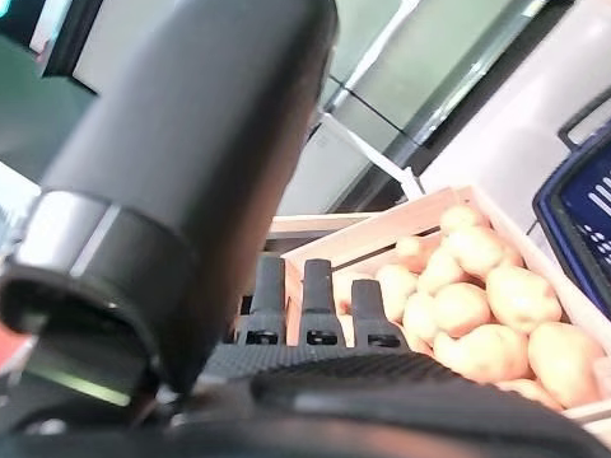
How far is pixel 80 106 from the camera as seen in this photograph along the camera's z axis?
1.971m

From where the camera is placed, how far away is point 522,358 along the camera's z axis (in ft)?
1.195

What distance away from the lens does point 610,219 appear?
64.4 cm

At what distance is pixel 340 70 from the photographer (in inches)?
78.09
